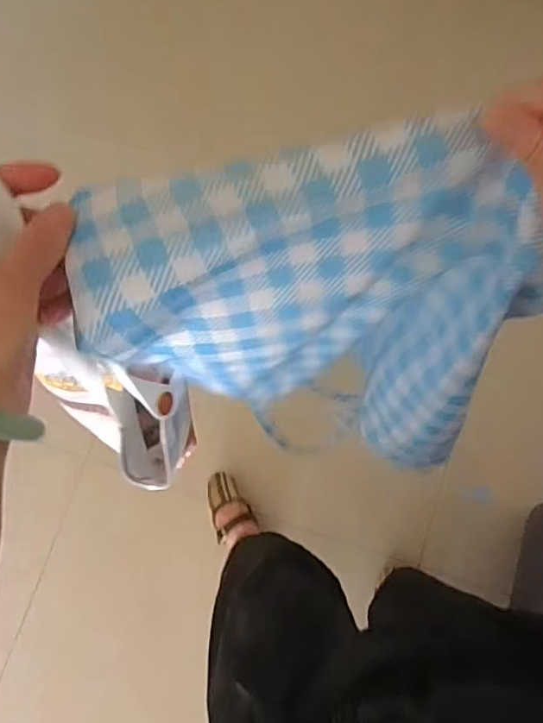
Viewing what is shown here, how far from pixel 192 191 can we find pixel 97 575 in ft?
4.03

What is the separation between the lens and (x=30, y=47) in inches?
78.37

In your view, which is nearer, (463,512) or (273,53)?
(463,512)

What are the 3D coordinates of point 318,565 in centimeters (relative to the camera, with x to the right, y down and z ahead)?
(9.9, 41.5, 115.8)

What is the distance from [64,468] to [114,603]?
0.32 m

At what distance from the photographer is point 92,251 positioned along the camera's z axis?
0.989ft

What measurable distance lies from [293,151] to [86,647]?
1281 millimetres

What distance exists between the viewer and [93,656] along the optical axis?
1.26m

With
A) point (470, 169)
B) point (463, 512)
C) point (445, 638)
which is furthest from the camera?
point (463, 512)

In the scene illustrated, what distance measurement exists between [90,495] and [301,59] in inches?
66.44

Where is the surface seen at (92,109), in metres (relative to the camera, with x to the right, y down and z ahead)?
(-0.617, -0.881, 2.148)

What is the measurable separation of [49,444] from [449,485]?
900mm

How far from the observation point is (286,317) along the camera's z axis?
1.175 ft

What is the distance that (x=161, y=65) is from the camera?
7.181 feet

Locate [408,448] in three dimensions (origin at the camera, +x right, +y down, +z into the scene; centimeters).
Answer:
(12.3, 7.8, 50.5)

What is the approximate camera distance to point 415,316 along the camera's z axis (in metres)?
0.44

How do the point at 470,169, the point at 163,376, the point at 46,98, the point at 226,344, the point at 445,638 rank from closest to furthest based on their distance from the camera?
the point at 470,169 < the point at 226,344 < the point at 445,638 < the point at 163,376 < the point at 46,98

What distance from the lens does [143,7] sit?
208.2 cm

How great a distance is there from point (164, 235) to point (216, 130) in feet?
7.10

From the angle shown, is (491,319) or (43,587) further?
(43,587)

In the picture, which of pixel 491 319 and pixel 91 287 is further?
pixel 491 319

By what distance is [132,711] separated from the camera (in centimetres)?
120.2

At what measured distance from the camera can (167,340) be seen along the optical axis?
37.6 cm
